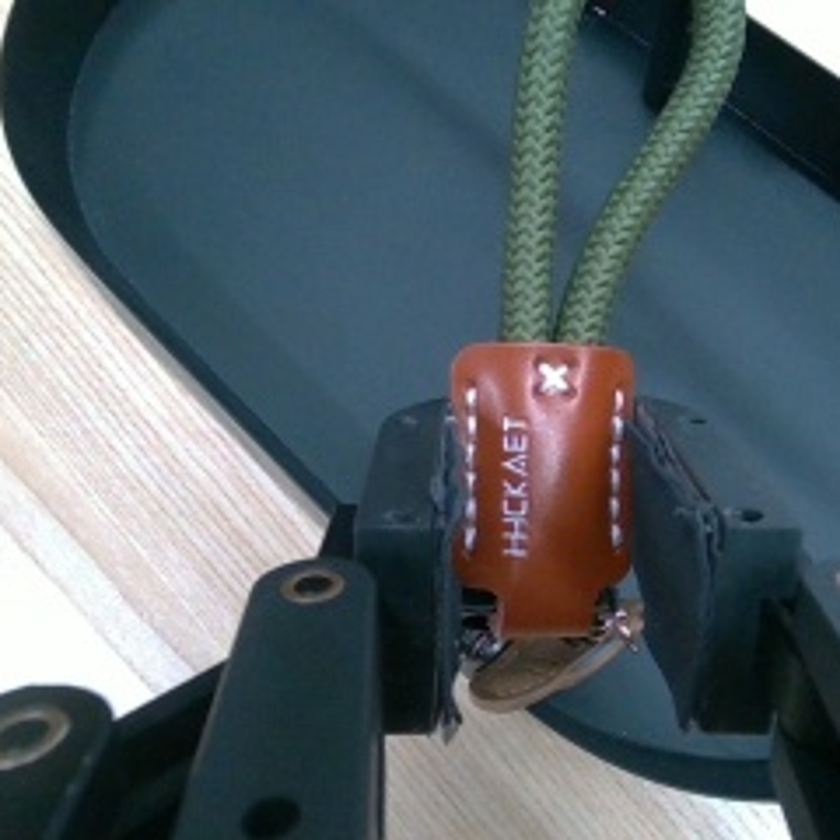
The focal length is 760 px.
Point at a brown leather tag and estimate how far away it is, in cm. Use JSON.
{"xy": [544, 393], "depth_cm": 9.6}
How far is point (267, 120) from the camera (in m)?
0.22
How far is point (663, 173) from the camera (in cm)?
10.5
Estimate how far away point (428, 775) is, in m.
0.17
